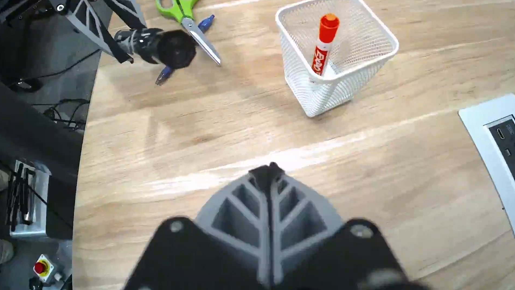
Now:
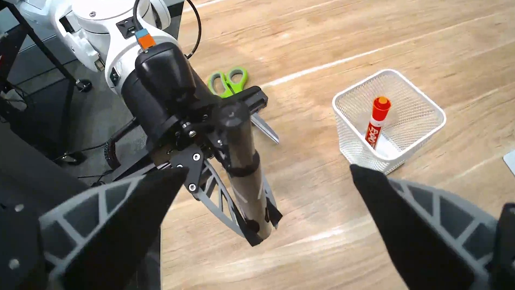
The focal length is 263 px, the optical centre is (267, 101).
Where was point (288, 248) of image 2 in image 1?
[211, 172]
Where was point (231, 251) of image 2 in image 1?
[151, 170]
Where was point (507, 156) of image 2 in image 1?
[463, 111]
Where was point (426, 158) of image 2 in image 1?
[374, 99]
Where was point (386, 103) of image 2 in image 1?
[334, 21]
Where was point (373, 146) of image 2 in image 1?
[317, 73]
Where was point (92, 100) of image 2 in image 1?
[53, 27]
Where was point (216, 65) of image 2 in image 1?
out of view
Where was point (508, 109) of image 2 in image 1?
[472, 66]
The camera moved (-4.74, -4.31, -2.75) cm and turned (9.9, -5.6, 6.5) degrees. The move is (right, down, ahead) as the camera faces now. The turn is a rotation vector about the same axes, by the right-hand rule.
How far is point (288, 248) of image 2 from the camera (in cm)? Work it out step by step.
Match in image 1: (211, 172)
Lens distortion: too large to triangulate
Depth by eye ≈ 30.8 cm
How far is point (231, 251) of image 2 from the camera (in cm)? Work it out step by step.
Match in image 1: (151, 170)
Lens distortion: too large to triangulate
Depth by eye ≈ 31.6 cm
